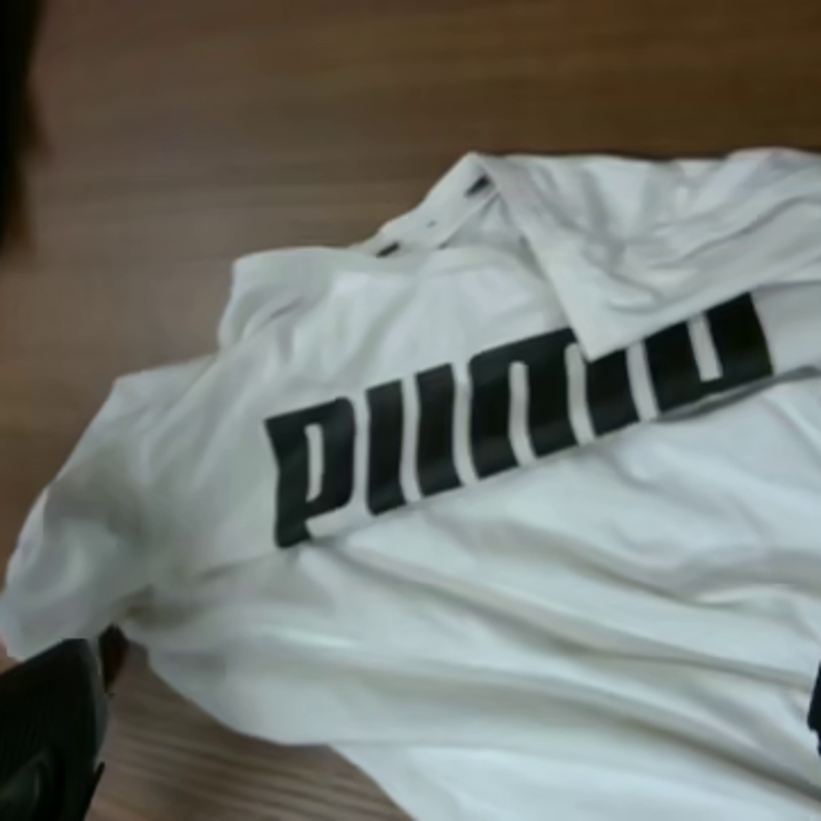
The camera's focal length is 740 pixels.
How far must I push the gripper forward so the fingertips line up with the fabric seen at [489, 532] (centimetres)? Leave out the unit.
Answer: 23.9
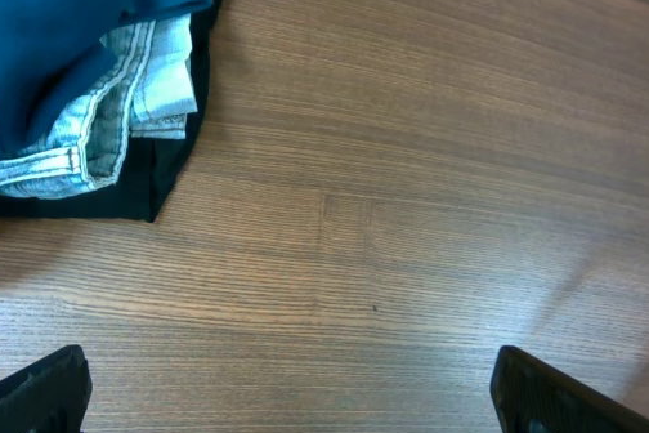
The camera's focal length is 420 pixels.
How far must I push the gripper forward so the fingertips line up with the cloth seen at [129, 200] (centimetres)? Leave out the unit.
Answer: 15.7
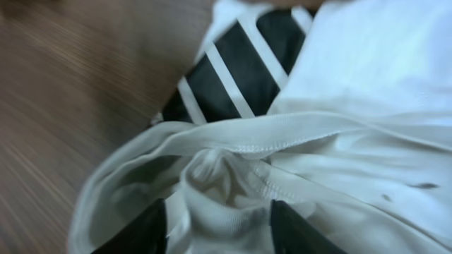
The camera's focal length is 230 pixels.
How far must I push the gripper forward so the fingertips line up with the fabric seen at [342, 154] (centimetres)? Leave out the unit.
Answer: 5.5
